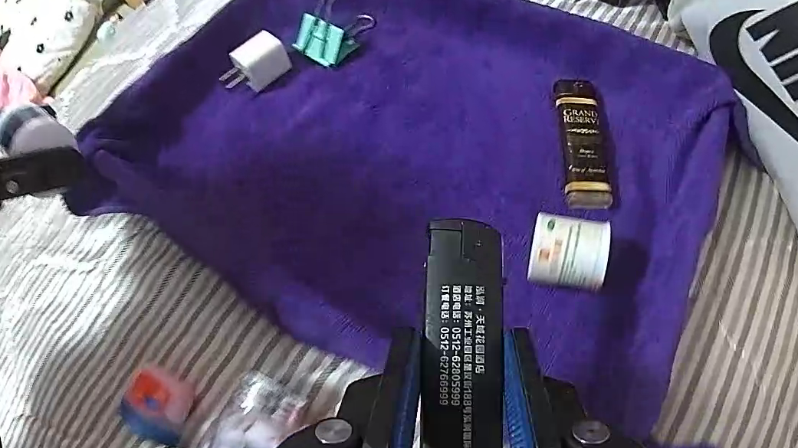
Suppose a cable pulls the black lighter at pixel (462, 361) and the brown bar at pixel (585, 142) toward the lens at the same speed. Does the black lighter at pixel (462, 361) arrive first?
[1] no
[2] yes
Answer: [2]
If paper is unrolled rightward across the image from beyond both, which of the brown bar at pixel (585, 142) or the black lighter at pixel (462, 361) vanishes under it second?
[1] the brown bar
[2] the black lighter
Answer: [1]
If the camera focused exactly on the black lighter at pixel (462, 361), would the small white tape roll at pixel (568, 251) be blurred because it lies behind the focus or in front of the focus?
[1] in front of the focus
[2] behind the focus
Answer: [2]
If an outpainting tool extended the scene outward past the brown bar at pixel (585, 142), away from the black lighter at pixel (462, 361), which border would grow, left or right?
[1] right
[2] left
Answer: [1]
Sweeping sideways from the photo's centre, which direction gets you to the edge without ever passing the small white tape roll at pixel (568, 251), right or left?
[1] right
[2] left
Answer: [2]
